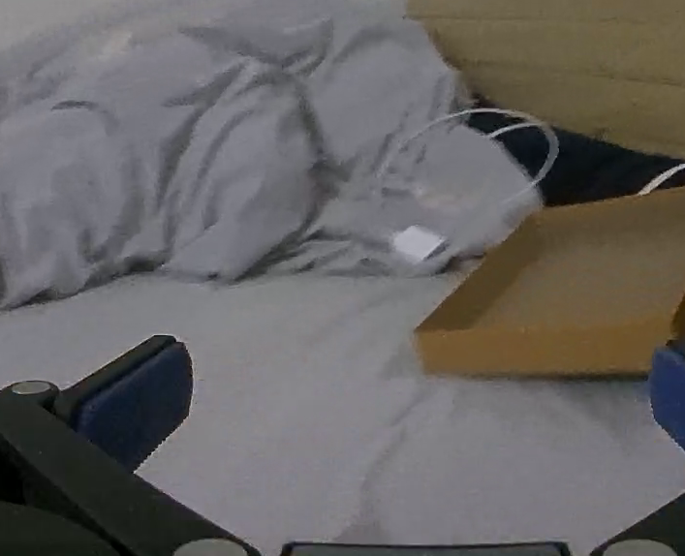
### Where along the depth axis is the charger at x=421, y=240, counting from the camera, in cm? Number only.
90.4

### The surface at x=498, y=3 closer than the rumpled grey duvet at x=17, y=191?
No

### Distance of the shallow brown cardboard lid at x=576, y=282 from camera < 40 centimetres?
No

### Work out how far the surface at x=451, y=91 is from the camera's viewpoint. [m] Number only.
1.078

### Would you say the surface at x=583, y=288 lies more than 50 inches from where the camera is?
No

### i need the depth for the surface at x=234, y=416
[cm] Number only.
58.9

